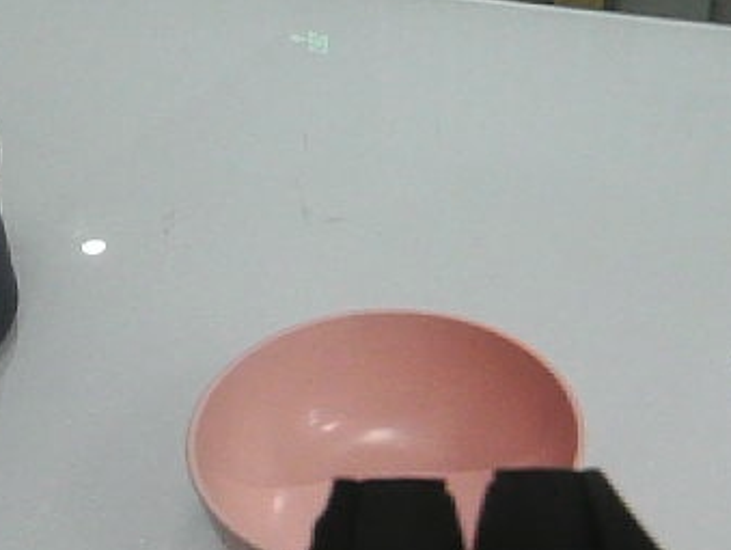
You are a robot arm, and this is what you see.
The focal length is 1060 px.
The surface at x=152, y=285 is how far from the camera? In meters, please. 0.538 meters
Checking: how far is the surface at x=156, y=458 from my camera right now? In meters, please. 0.435 meters
Depth of the surface at x=611, y=305 from the viewer? In meters, please. 0.513 meters
The surface at x=261, y=39 or the surface at x=350, y=516, which one's closer? the surface at x=350, y=516
the camera and the surface at x=162, y=91 less than 0.9 meters apart? yes
Distance of the surface at x=445, y=501 from the lens? In meters, please. 0.106 meters
